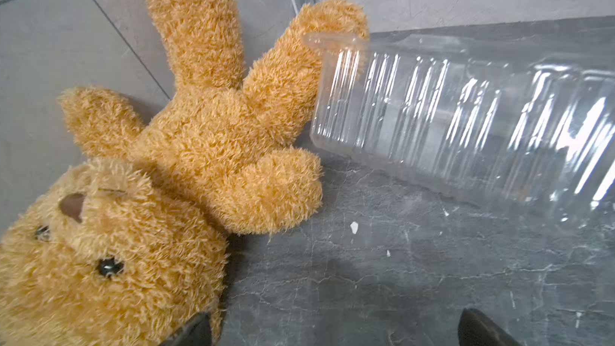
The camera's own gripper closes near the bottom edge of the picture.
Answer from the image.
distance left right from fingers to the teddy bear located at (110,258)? 11.9 cm left
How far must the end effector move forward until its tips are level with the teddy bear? 4.0 cm
